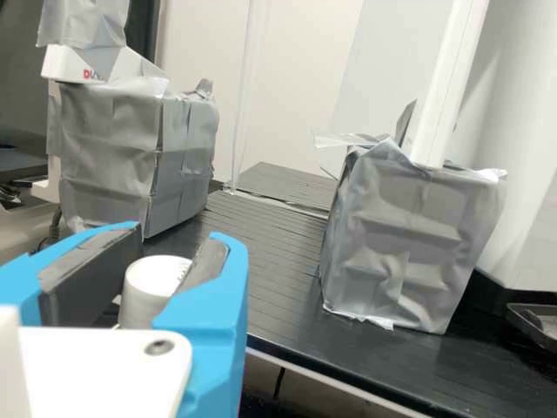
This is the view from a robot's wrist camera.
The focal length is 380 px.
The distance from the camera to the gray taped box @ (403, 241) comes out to 25.3 cm.
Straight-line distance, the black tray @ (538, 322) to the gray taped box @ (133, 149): 30.6 cm.
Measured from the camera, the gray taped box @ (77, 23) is 27.9 cm away.
